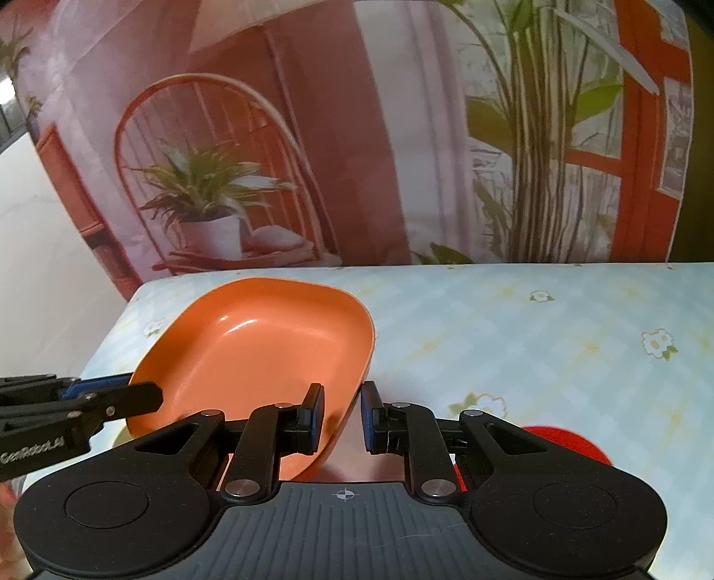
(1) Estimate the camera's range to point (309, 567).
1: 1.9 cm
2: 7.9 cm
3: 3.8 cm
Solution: 3
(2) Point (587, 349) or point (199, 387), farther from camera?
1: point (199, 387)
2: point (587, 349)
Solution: 2
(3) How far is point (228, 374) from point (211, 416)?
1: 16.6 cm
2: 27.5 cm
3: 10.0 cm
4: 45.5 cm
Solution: 3
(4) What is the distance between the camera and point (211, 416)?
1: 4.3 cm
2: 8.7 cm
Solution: 2
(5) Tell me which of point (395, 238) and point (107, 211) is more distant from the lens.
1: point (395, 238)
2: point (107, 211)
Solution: 2
